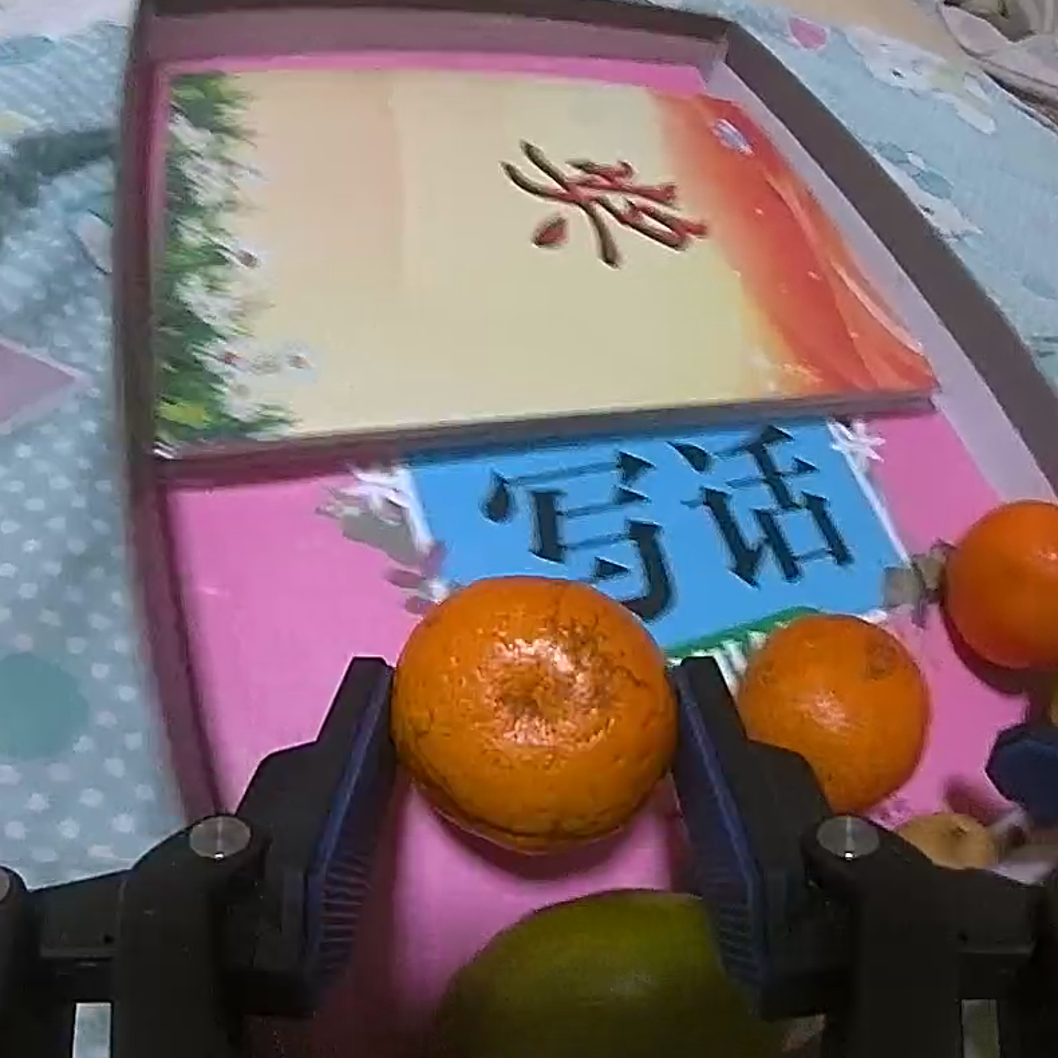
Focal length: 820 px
[request] Quick check: width of the large tangerine near [532, 710]? In cm, please. Number only.
[reply] 3.8
[request] Looking at this photo, what's the depth of the pink tray near [227, 576]? In cm, please. Number only.
[reply] 14.1
[request] Camera distance of the large tangerine near [532, 710]? In cm, please. Number only.
[reply] 10.1
